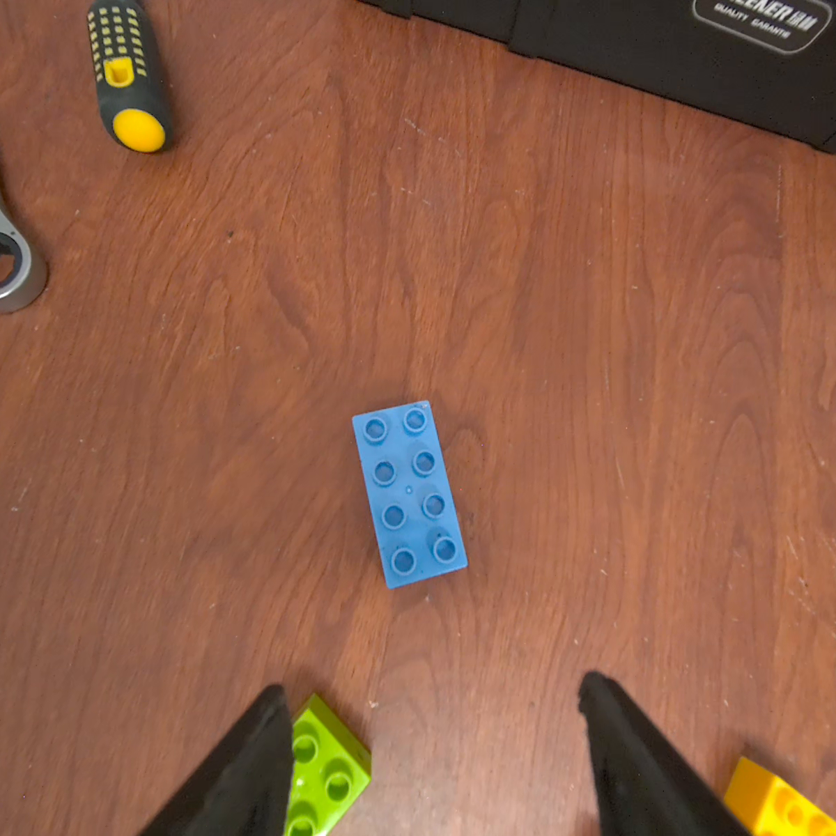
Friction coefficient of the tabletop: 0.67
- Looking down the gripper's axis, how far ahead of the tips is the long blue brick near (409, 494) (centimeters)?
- 8.6 centimetres
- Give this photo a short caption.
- Toy bricks and tools on a wooden surface
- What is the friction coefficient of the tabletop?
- The tabletop's friction coefficient is 0.67.
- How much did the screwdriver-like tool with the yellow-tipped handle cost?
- I can't tell from the photo what that tool cost.
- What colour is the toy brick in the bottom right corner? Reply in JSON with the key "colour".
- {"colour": "yellow"}
